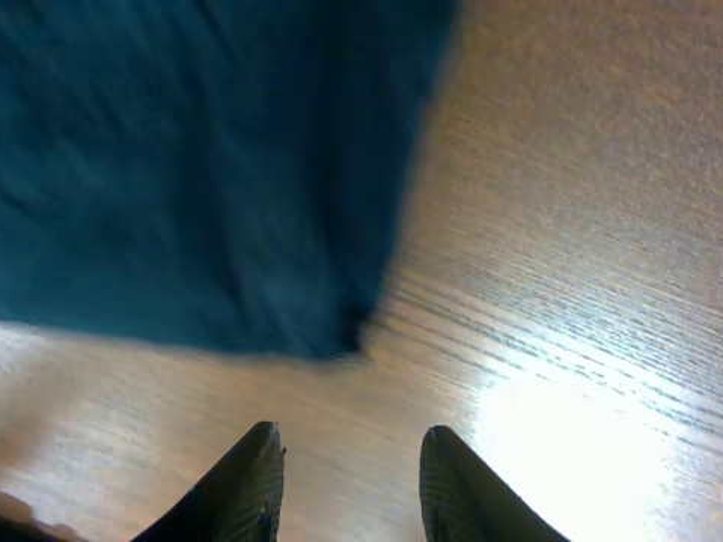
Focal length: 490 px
| larger camera distance the spot at pixel (x=210, y=182) or the spot at pixel (x=348, y=512) | the spot at pixel (x=348, y=512) |
| the spot at pixel (x=163, y=342) camera depth | 287 millimeters |
| the spot at pixel (x=51, y=173) depth (from camera) | 243 millimeters |
| the spot at pixel (x=54, y=438) depth | 345 millimeters |
| d(the spot at pixel (x=51, y=173), the spot at pixel (x=207, y=24)) | 115 millimeters |
| the spot at pixel (x=207, y=24) camera range | 201 millimeters |
